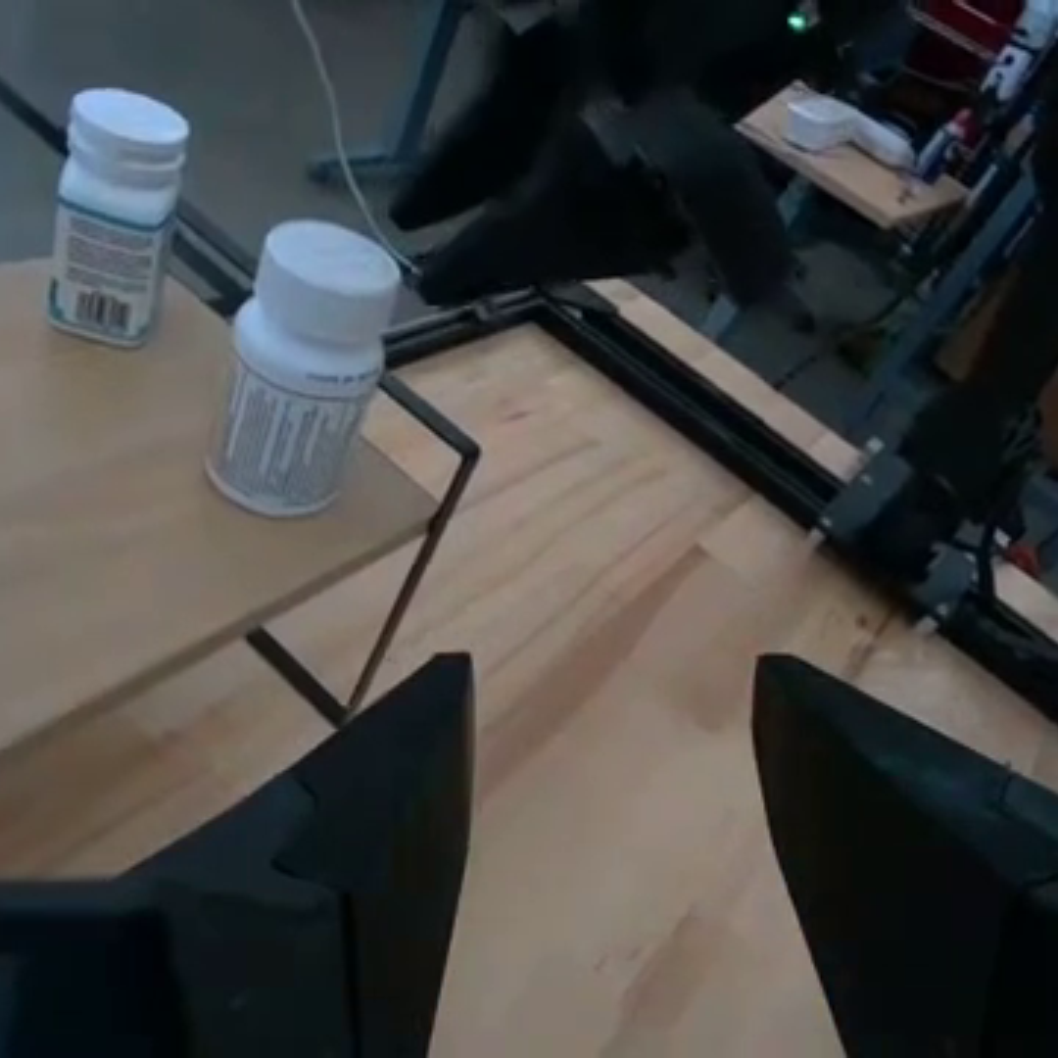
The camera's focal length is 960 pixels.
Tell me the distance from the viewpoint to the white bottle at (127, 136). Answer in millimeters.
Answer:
325 mm, roughly.
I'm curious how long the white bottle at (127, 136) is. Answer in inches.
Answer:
Roughly 3.6 in at its longest.
